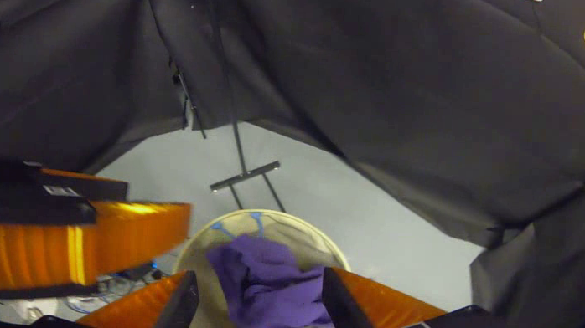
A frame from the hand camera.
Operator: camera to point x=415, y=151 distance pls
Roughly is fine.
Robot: That's 0.75 m.
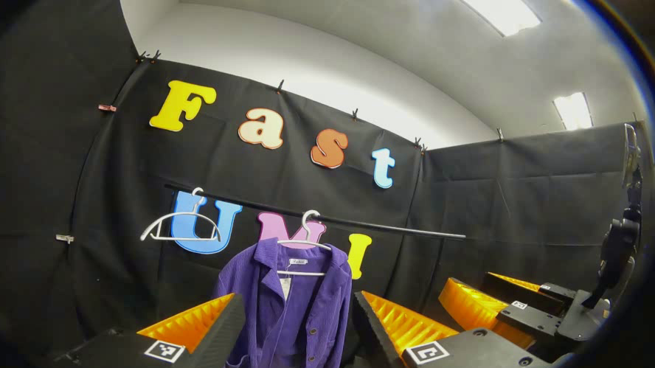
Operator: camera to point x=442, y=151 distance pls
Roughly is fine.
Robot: That's 1.29 m.
